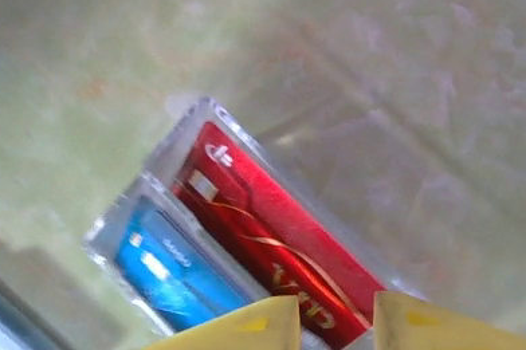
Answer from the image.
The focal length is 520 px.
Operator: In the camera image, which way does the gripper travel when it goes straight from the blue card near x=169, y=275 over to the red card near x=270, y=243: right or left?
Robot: Right
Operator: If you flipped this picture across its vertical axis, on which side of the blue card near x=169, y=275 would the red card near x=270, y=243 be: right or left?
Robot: Left
